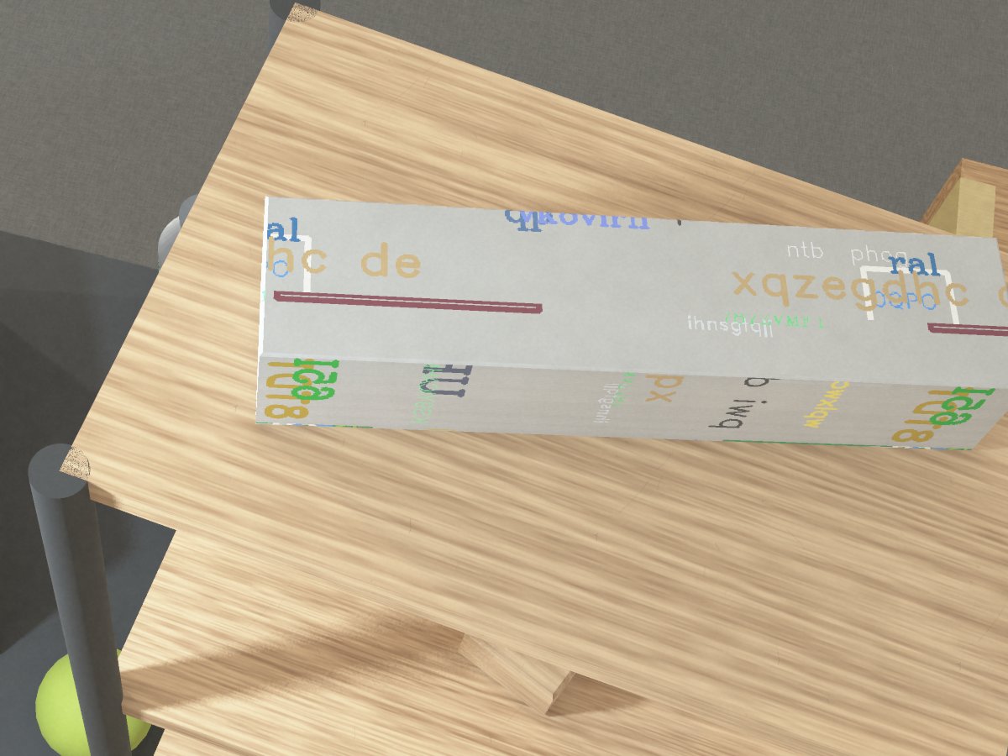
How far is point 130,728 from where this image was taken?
0.951 meters

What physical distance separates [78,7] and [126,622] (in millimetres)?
1399

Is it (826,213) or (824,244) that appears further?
(826,213)

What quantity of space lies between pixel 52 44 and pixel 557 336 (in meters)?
1.909

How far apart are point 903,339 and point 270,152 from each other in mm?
187

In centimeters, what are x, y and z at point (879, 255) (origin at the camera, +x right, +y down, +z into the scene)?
(10.2, -3.3, 46.0)

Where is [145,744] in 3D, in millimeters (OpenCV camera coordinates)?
(-211, 216, 996)

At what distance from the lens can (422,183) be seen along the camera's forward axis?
495mm

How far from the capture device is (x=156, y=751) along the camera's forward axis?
79.1 centimetres

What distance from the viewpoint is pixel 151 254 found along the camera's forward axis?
6.795 ft

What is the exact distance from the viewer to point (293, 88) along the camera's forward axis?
0.504 metres

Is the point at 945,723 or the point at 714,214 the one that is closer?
the point at 945,723

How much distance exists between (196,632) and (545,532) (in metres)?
0.218

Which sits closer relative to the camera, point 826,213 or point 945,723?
point 945,723

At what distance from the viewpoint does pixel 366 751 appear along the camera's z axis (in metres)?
0.610

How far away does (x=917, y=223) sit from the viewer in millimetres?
516

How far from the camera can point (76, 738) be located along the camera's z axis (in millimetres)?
941

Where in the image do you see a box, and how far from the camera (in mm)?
(627, 327), 437 mm
